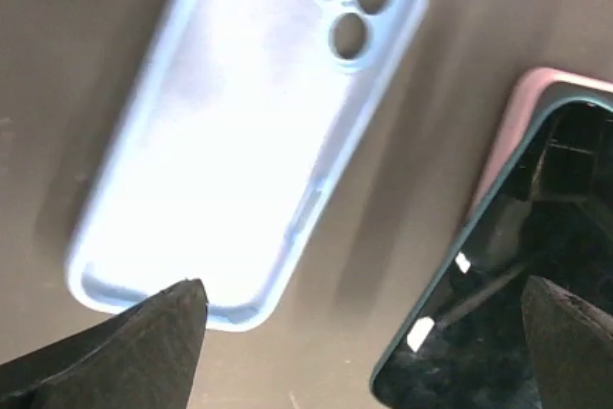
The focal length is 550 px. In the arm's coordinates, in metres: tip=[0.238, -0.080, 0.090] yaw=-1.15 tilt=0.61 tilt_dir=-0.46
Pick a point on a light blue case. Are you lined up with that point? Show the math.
Light blue case: pixel (245, 116)
Spot straight below the gripper: (266, 186)
Gap right in the image ≈ -0.005 m
Gap up in the image ≈ 0.030 m
Image right, in the arm's axes = (cos(yaw), sin(yaw)) = (cos(-1.15), sin(-1.15)) = (0.408, -0.913)
Image up, in the arm's axes = (-sin(yaw), cos(yaw)) = (0.913, 0.408)
Move = gap right × image right + gap up × image up = -0.005 × (0.408, -0.913) + 0.030 × (0.913, 0.408) = (0.025, 0.017) m
Target = tip + move = (0.238, -0.080) + (0.025, 0.017) = (0.263, -0.063) m
Distance to move = √(0.025² + 0.017²) = 0.030 m
Lined up (within 0.02 m)? 0.030 ≥ 0.02, so no
